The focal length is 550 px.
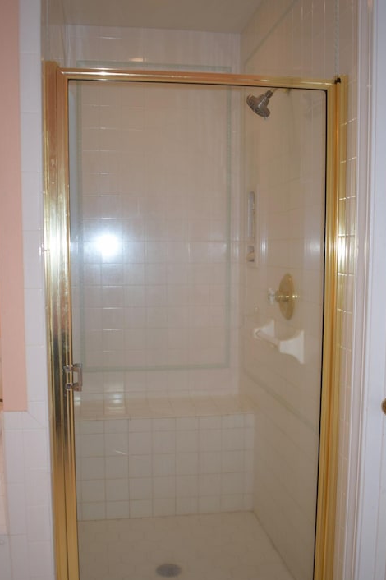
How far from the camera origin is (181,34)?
243cm

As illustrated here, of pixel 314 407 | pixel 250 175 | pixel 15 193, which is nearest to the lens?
pixel 15 193

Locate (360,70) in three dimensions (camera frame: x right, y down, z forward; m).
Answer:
(0.46, -0.61, 1.55)

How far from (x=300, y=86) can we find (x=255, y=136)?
1.22ft

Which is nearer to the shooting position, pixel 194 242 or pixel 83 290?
pixel 83 290

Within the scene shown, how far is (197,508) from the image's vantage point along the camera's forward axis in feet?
6.31

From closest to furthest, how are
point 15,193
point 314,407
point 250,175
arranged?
point 15,193 → point 314,407 → point 250,175

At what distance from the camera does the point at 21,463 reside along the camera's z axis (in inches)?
60.8

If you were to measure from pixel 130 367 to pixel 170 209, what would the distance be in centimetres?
59

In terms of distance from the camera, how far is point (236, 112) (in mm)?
2002

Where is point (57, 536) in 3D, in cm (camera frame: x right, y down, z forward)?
(-41, 75, 163)

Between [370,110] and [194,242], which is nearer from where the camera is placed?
[370,110]

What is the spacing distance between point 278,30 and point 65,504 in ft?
6.32

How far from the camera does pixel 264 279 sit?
2.07m

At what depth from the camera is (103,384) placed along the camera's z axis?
178 centimetres

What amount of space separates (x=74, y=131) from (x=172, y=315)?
0.70 metres

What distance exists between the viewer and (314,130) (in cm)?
177

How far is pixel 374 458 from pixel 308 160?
961mm

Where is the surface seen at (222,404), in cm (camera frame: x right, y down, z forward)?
(11, 43, 204)

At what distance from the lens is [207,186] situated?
2.09 meters

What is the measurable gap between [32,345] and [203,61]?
5.15ft

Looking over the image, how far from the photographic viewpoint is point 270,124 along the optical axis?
1.94m
